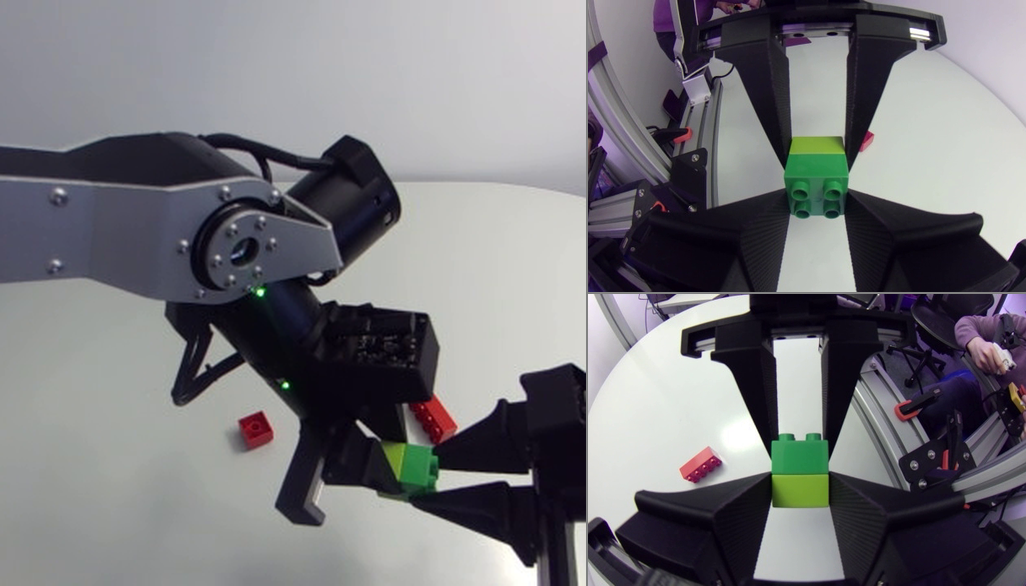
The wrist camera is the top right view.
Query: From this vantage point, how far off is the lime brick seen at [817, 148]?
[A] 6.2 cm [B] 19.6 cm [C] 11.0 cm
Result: [C]
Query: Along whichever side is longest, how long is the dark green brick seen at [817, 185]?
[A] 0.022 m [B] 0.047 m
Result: [B]
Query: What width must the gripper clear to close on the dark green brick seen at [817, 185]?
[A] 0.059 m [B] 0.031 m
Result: [B]
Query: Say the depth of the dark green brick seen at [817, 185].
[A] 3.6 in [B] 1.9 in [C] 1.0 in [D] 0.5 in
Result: [A]
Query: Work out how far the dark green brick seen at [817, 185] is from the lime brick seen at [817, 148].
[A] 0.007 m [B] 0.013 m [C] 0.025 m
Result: [C]
